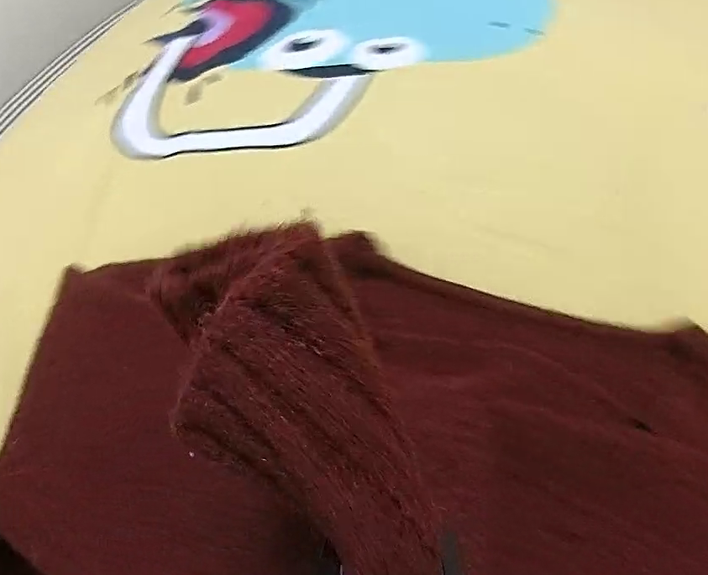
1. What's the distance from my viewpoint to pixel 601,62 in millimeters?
Roughly 390 mm from the viewpoint.
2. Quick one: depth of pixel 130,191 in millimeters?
I'd say 371 mm.
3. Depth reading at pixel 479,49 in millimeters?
Approximately 417 mm.
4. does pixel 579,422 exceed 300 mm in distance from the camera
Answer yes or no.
no
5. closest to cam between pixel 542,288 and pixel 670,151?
Pixel 542,288 is nearer.
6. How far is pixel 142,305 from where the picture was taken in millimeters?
It's 271 mm away.
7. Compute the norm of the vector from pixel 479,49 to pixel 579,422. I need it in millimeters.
Around 351 mm.
